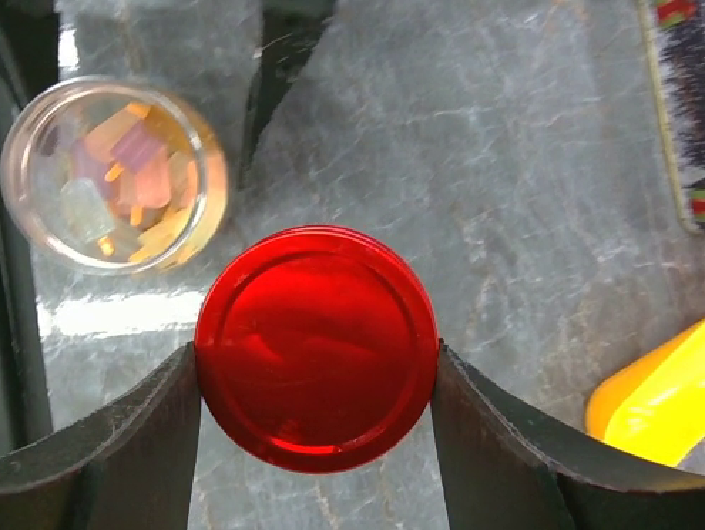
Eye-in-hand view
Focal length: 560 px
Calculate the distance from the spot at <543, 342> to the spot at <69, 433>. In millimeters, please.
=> That's roughly 302 mm.
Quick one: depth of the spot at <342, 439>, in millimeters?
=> Maybe 143 mm.
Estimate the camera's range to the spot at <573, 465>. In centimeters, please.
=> Maybe 7.8 cm.
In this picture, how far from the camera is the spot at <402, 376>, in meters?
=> Looks like 0.142 m.
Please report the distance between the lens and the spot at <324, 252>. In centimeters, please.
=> 14.1 cm.
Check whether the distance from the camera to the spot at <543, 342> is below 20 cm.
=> No.
